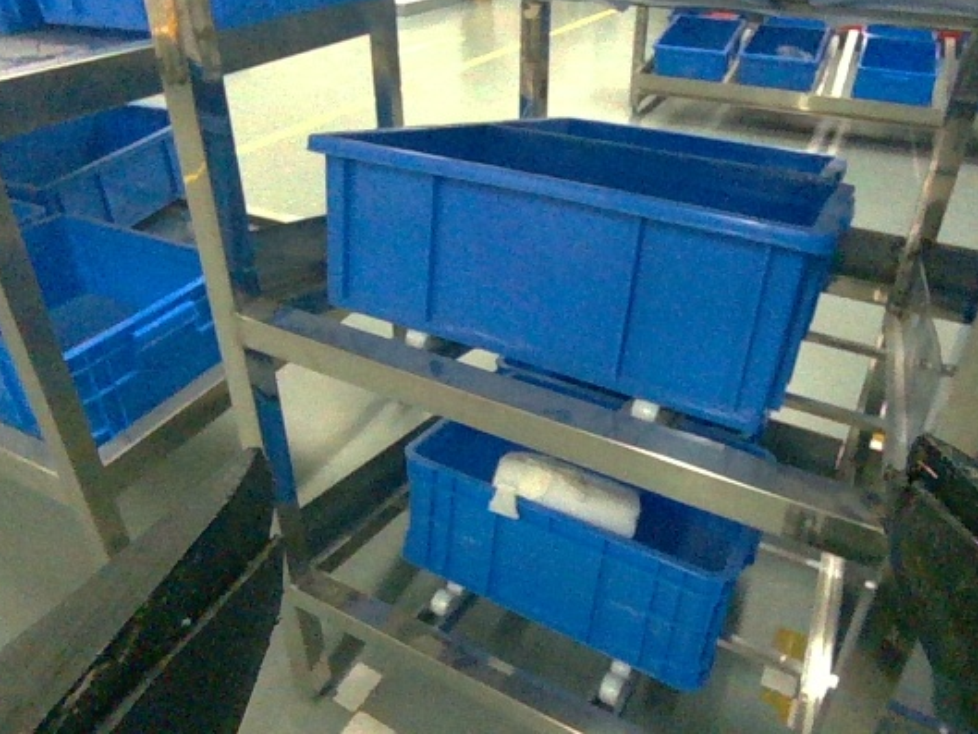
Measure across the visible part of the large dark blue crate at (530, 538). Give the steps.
True size ≈ 40.5 cm
Edge pixels: (410, 494), (725, 612)
Apparent size = sqrt((725 - 410)^2 + (612 - 494)^2) = 336 px
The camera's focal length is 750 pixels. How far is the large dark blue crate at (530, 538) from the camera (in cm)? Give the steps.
Depth = focal length * true size / apparent size = 750 * 40.5 / 336 = 90.4 cm
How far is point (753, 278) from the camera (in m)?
0.56
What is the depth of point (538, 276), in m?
0.65
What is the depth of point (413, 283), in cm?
71.4
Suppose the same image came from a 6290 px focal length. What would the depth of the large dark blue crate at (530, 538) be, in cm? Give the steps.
Depth = focal length * true size / apparent size = 6290 * 40.5 / 336 = 758.2 cm
